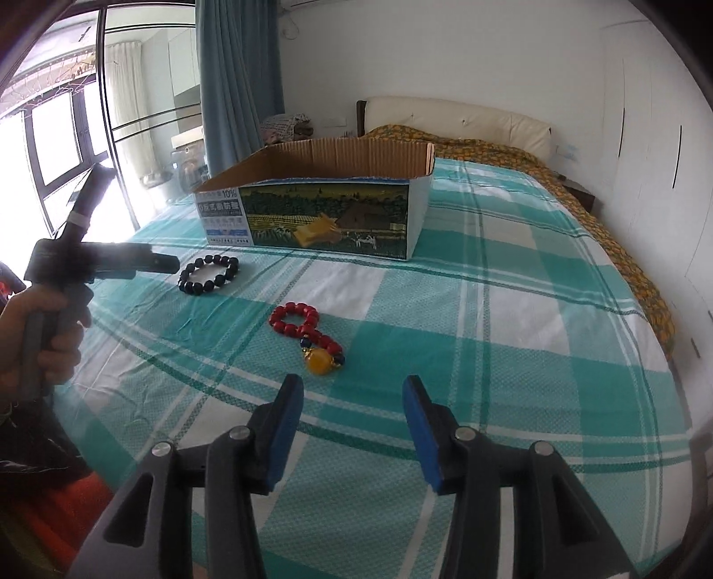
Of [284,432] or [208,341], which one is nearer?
[284,432]

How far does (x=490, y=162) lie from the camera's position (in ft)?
5.452

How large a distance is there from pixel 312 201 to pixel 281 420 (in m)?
0.223

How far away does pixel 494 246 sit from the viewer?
0.964 feet

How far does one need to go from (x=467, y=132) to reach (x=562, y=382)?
2.364 m

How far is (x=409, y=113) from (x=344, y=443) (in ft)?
8.097

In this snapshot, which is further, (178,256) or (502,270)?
(178,256)

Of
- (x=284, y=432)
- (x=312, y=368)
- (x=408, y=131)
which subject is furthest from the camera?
(x=408, y=131)

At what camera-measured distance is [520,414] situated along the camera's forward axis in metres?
0.141

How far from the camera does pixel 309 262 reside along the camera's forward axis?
283 mm

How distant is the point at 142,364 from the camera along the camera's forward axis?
0.187 metres

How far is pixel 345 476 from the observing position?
12.7 centimetres

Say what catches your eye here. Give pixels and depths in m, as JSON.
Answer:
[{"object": "checked cloth", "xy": [490, 312], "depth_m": 0.212}, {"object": "cream headboard", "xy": [459, 123], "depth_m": 1.758}, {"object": "yellow pendant", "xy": [319, 361], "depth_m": 0.175}]

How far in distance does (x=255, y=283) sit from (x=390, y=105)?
2.382 meters

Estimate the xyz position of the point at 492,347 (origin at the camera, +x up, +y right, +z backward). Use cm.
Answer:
(-3.0, 10.5, -18.5)

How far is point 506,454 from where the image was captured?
0.068m

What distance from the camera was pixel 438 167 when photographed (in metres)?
0.575

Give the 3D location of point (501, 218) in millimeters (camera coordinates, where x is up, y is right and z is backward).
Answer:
(136, 226, -354)
